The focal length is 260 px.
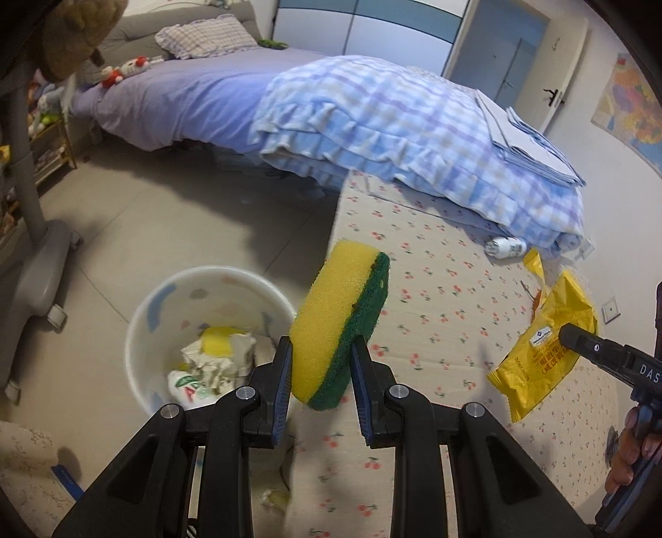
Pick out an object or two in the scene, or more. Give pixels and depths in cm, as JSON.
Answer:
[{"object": "sponge", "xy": [339, 323], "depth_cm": 10.6}, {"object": "mattress", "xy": [434, 298], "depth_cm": 30.0}, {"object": "bin", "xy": [157, 306], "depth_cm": 23.8}]

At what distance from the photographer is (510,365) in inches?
6.88

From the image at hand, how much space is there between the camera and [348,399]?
212 mm

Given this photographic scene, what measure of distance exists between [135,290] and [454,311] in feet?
2.350

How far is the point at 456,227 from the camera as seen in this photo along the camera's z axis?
1.321 feet

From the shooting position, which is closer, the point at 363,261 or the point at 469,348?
the point at 363,261

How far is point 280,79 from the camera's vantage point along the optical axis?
0.427 meters

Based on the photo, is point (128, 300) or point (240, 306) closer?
point (240, 306)

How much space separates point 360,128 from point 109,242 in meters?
0.799

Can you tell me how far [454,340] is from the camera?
10.62 inches

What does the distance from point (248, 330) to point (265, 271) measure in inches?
12.96

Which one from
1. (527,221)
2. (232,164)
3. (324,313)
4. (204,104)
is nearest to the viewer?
(324,313)

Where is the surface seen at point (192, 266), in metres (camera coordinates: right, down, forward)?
(-0.356, -0.036, 0.623)

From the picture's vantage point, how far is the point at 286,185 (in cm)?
88.8

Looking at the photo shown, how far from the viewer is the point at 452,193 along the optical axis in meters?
0.372

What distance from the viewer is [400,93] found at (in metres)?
0.360

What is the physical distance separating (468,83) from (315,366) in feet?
13.917

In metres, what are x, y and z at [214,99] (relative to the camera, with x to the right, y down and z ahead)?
(-0.290, -0.473, 0.500)
